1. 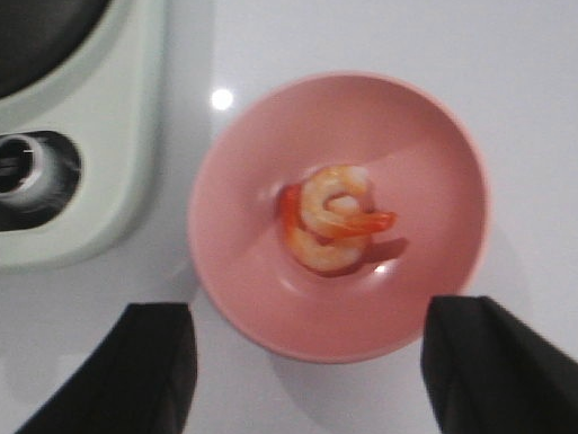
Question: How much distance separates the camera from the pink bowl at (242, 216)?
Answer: I'd estimate 11.0 inches.

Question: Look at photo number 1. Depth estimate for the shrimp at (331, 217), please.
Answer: 11.2 inches, roughly.

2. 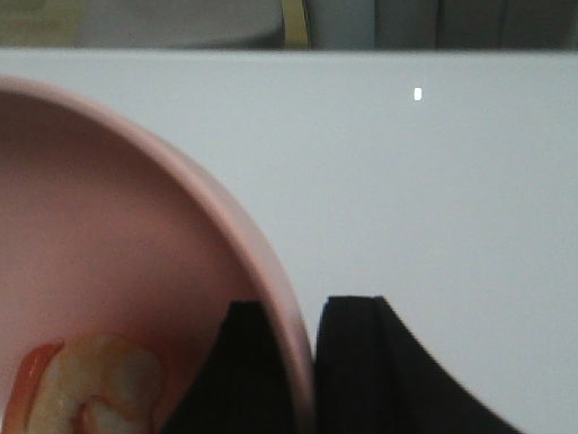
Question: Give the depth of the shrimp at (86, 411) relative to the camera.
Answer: Estimated at 5.8 inches.

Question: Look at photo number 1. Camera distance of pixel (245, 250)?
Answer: Estimated at 10.9 inches.

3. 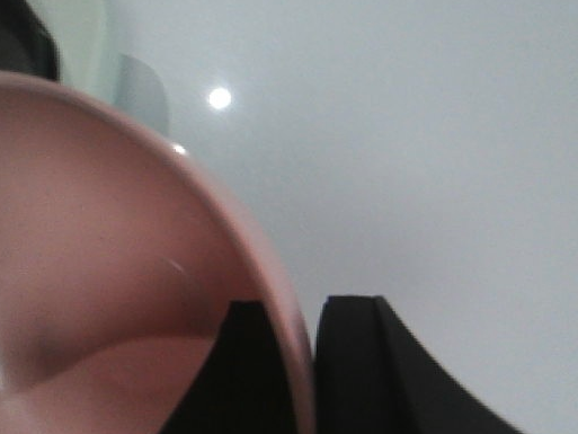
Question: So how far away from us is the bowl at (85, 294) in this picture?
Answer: About 6.0 inches.

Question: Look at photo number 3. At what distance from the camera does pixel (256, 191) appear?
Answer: Depth: 12.1 inches.

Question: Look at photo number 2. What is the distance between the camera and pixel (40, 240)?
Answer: Roughly 5.7 inches from the viewpoint.

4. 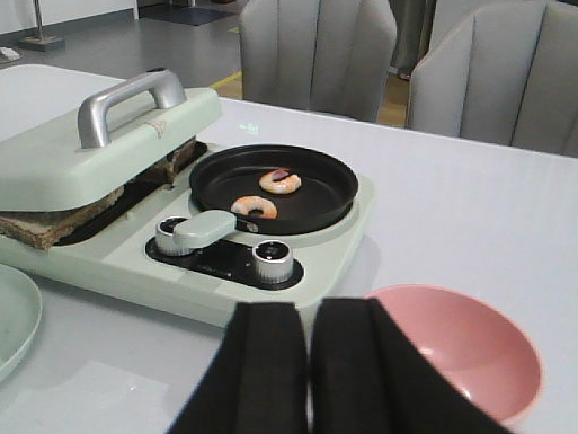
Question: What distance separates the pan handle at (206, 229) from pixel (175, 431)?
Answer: Looks like 13.5 inches.

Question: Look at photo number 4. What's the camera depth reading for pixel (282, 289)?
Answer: It's roughly 16.4 inches from the lens.

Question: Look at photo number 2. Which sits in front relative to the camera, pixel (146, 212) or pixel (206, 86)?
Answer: Pixel (146, 212) is the nearer one.

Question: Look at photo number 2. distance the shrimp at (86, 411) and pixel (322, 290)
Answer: They're about 10.5 inches apart.

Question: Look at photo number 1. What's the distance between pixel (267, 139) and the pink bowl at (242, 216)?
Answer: Straight line: 1.6 inches.

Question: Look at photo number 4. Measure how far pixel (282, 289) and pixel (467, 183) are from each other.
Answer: Somewhere around 16.3 inches.

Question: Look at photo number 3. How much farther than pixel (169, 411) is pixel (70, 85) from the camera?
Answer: 4.9 inches, approximately.

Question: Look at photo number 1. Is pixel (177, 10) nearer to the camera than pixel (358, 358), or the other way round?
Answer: That's pixel (358, 358).

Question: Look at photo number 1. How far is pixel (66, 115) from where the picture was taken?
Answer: 11.3 inches, roughly.

